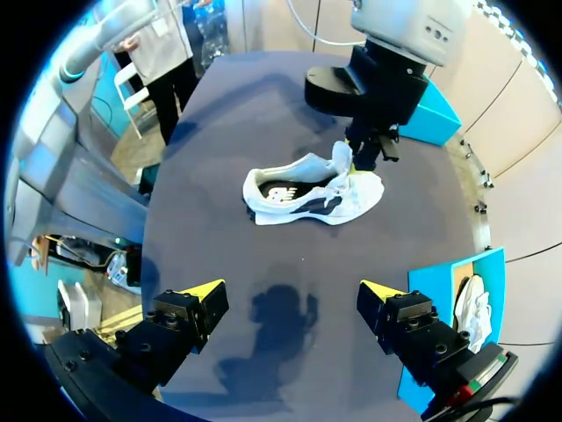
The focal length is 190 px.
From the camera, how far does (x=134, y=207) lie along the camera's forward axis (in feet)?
1.875

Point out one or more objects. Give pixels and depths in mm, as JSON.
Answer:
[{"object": "shoe", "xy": [299, 188], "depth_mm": 363}]

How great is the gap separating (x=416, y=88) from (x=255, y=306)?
41.2cm

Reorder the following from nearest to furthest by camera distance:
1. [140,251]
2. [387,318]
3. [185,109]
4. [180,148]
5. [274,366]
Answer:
[387,318] < [274,366] < [180,148] < [185,109] < [140,251]

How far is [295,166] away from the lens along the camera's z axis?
0.325 meters

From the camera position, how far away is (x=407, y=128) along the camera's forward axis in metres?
0.445

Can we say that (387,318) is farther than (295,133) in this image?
No

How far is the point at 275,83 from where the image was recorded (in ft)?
1.752

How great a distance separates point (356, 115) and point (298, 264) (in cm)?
28.7

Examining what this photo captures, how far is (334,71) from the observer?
14.6 cm

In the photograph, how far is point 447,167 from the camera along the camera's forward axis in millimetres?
465

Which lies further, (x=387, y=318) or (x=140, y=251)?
(x=140, y=251)

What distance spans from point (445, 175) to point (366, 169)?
1.541ft

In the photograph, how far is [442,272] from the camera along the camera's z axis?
35.5 centimetres

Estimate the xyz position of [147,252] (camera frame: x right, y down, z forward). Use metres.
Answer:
(-0.357, 0.089, 0.345)

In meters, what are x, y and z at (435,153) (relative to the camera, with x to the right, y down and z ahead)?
(0.500, -0.221, 0.478)

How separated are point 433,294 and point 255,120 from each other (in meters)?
0.670

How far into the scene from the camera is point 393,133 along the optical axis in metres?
0.164
